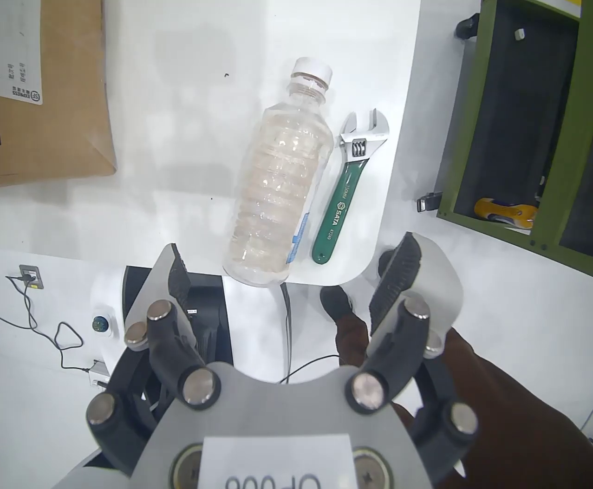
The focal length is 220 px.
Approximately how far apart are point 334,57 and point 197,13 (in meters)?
0.129

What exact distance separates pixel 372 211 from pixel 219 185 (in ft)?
0.530

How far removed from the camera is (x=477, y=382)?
1.370 ft

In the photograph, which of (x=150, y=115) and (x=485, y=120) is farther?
(x=485, y=120)

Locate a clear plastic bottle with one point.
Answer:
(278,195)

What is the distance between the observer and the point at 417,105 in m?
0.742

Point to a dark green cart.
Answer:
[524,115]

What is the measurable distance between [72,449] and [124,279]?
1733 mm

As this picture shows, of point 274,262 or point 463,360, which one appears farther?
point 463,360

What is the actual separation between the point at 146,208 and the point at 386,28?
29.5cm

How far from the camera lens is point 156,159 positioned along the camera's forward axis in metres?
0.219

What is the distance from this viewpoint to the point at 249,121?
20.8 centimetres

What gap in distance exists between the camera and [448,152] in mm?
789

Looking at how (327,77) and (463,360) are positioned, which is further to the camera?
(463,360)

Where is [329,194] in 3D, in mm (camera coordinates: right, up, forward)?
(31, 50, 230)

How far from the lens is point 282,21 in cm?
18.0

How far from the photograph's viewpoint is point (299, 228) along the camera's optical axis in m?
0.193

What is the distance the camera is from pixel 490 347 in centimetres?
105.5

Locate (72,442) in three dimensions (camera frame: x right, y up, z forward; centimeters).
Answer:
(-143.7, -128.6, 123.8)

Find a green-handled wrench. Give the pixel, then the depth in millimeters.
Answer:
(350, 185), 217 millimeters
